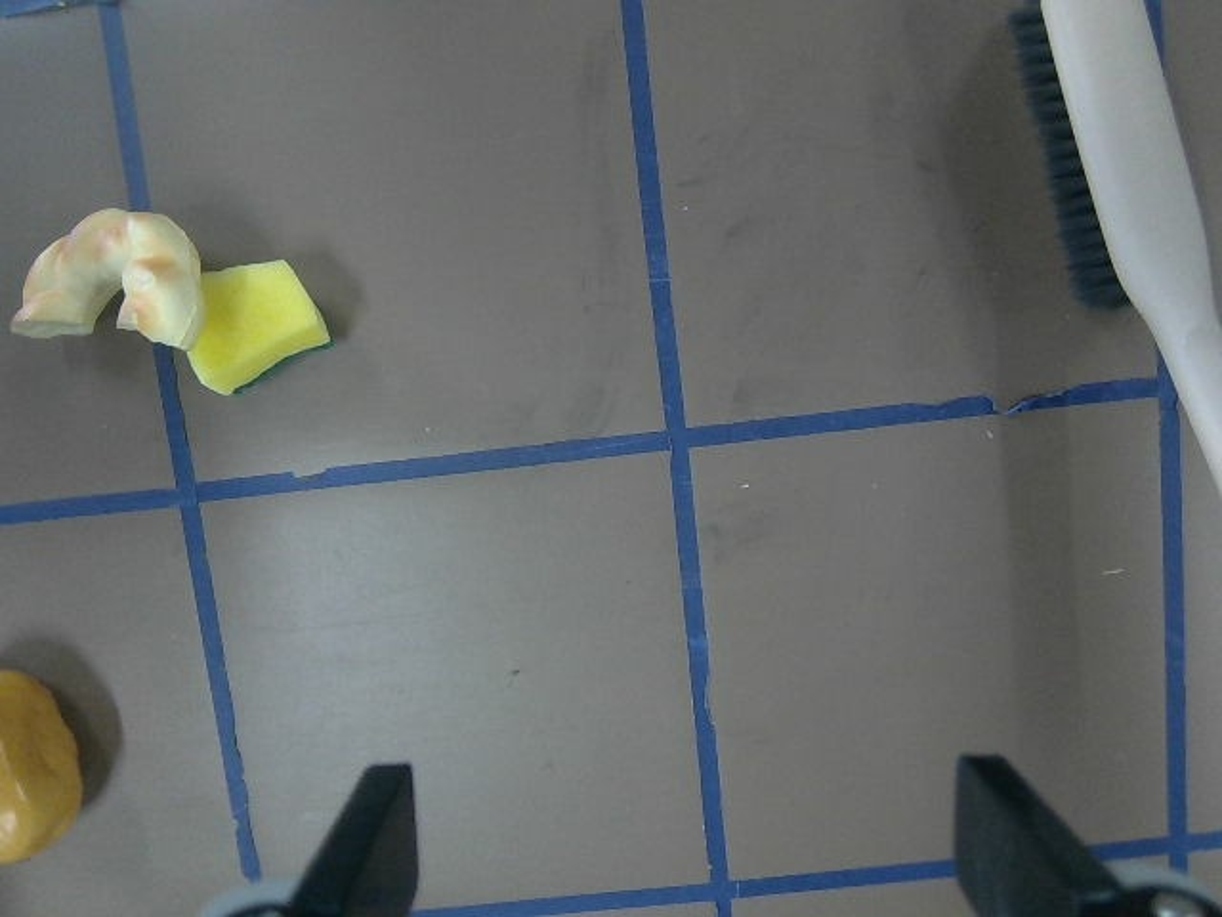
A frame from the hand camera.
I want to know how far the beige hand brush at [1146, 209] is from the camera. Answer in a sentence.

That's 0.363 m.

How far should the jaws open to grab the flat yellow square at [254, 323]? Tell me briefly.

roughly 0.058 m

